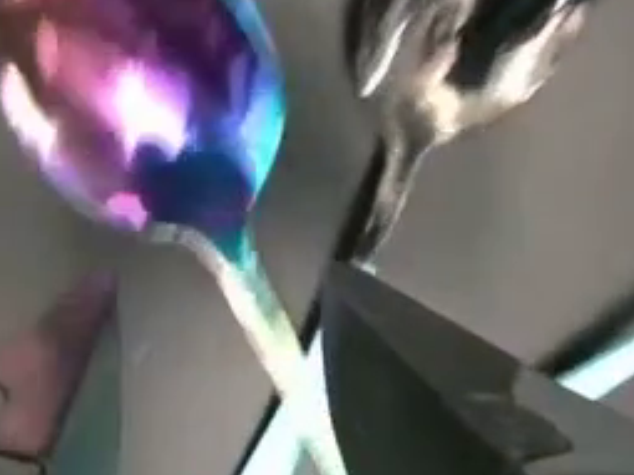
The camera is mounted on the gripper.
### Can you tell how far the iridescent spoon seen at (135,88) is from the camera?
110 millimetres.

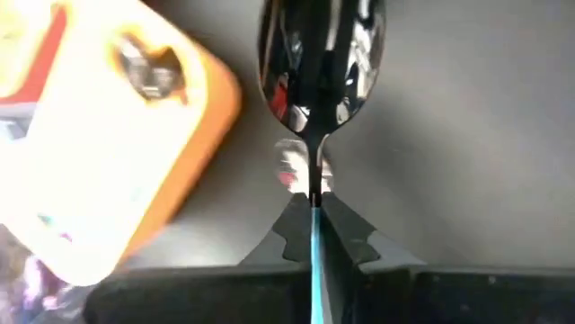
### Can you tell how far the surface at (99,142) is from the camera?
285 millimetres.

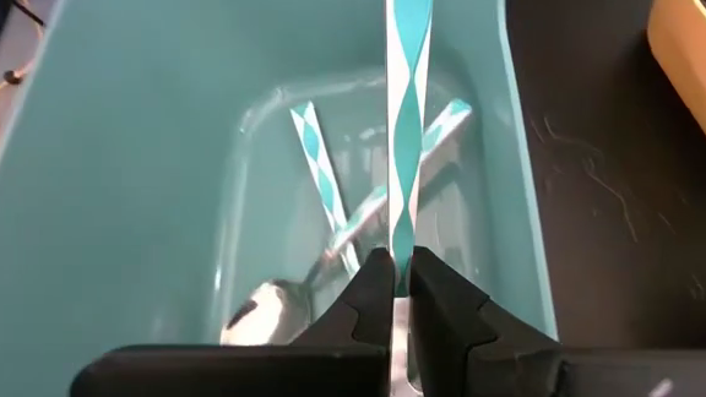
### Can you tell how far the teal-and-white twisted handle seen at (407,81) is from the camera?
85 millimetres.

